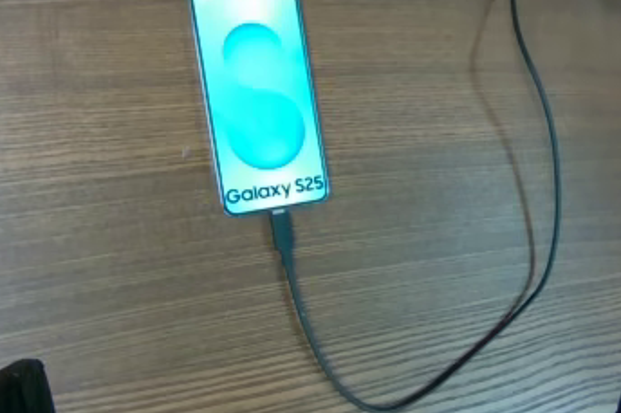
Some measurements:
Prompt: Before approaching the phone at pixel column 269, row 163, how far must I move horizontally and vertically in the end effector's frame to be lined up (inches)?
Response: Left 1.8 in / down 3.2 in.

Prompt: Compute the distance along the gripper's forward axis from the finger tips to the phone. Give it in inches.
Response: Around 10.7 in.

